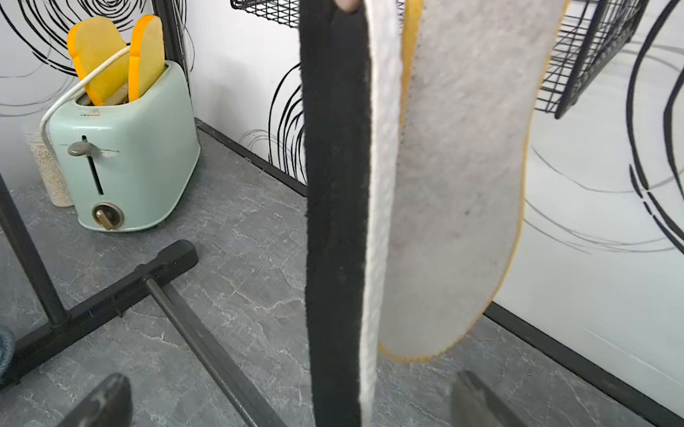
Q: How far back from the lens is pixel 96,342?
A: 41.8 cm
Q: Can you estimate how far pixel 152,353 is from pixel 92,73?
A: 33.6 cm
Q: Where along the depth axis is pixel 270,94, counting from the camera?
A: 64.3 cm
